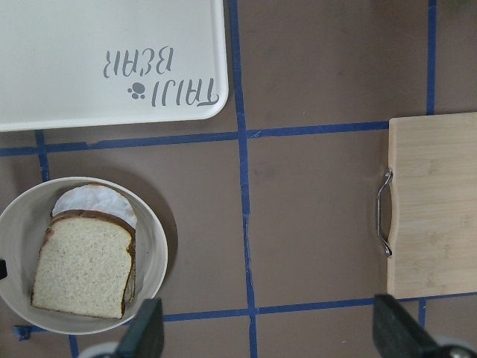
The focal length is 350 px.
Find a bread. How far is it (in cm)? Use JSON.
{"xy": [86, 253], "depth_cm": 40.0}
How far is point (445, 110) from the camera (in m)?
0.433
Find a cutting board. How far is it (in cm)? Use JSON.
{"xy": [433, 148], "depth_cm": 42.7}
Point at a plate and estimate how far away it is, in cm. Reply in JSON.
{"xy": [25, 218], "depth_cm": 43.7}
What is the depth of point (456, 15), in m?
0.413
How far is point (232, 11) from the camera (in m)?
0.402
